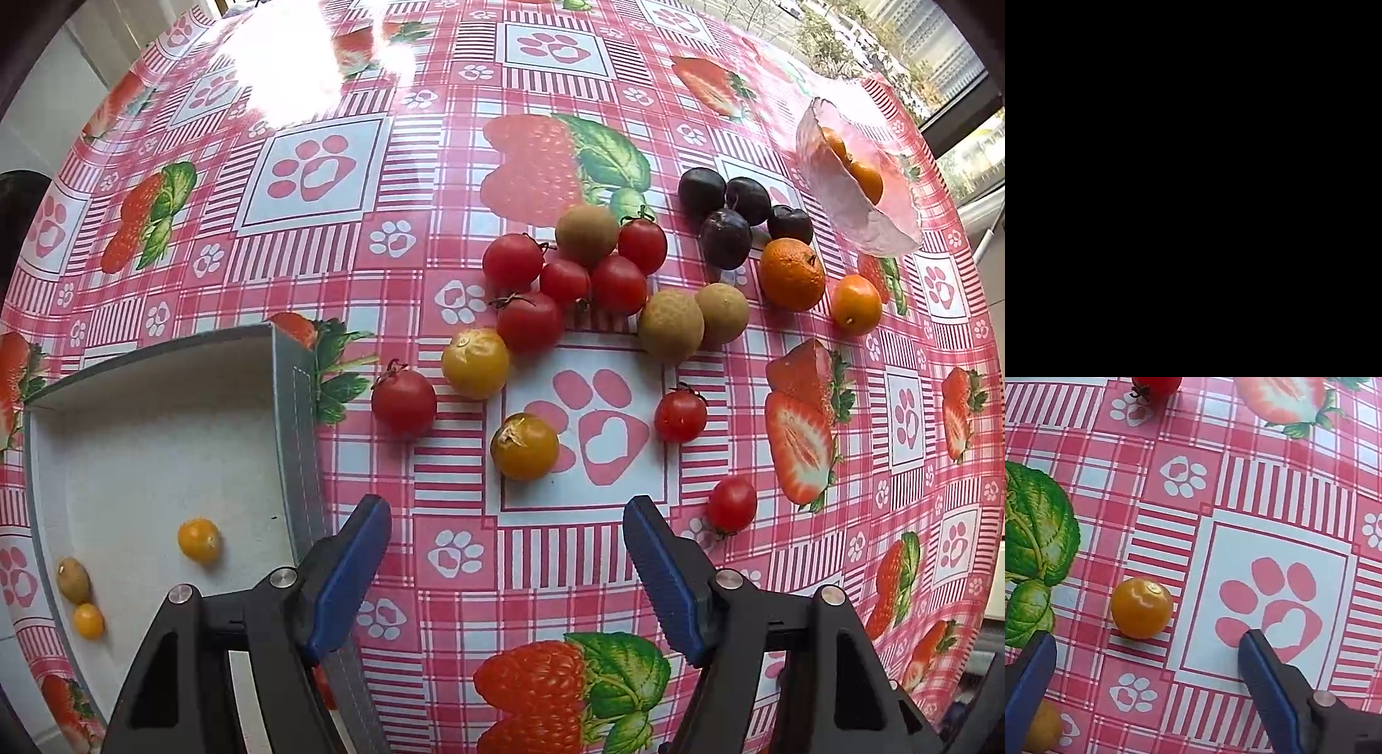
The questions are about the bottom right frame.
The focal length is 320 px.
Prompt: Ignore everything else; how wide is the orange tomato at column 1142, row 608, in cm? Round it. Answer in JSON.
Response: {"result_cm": 2}

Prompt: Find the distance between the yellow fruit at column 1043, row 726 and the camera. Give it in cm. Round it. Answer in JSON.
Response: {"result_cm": 11}

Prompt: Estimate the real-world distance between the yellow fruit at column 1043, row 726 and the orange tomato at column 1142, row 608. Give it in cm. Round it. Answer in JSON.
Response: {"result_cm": 7}

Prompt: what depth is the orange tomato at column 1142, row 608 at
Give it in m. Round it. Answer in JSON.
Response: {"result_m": 0.11}

